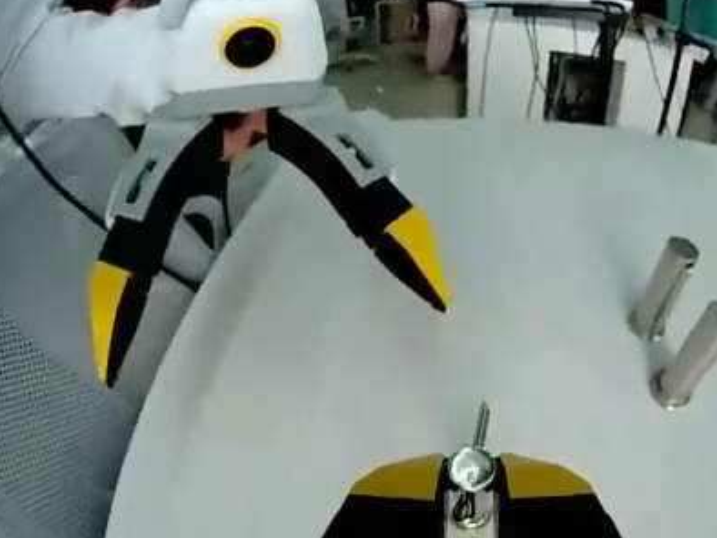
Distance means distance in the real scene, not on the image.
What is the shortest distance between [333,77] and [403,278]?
4032mm

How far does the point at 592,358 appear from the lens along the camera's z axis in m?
0.18

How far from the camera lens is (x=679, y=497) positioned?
107 millimetres

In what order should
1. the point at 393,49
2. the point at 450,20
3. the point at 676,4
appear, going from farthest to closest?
the point at 393,49, the point at 450,20, the point at 676,4

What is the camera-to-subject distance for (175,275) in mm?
289

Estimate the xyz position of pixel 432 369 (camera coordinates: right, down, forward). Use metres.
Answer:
(0.038, 0.053, 0.196)

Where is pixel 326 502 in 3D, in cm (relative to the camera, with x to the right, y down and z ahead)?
(-2.0, 10.4, 15.2)

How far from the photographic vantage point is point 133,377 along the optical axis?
244mm

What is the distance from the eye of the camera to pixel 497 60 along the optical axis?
1.63 metres

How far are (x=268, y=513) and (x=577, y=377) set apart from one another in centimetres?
17.2

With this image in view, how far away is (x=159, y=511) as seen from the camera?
15.6 centimetres

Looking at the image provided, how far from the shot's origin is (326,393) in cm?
19.7

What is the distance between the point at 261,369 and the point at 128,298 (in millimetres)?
95

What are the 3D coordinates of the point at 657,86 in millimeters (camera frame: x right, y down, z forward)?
(1387, -947, 1306)

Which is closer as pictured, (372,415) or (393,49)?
(372,415)

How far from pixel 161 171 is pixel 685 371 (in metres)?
0.26

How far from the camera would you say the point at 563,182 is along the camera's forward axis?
314 mm

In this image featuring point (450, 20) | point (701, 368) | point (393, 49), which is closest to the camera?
point (701, 368)

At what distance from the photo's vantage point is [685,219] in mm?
251

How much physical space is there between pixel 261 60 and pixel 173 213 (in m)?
0.08

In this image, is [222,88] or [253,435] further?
[253,435]

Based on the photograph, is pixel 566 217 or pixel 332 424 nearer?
pixel 332 424

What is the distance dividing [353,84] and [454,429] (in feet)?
11.91
